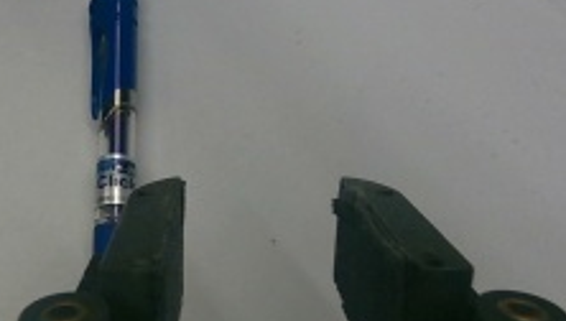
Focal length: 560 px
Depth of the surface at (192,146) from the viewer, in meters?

approximately 0.170 m

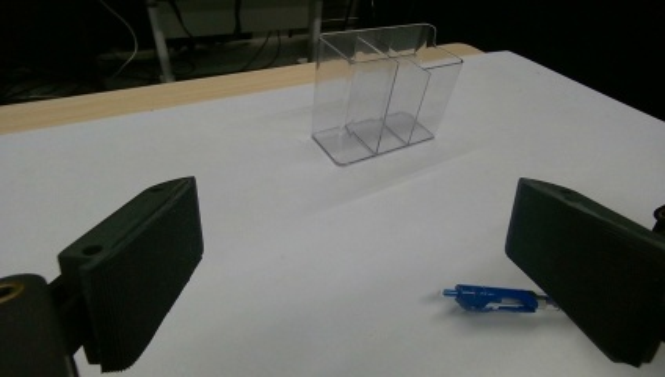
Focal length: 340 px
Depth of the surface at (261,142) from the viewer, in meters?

approximately 0.338 m

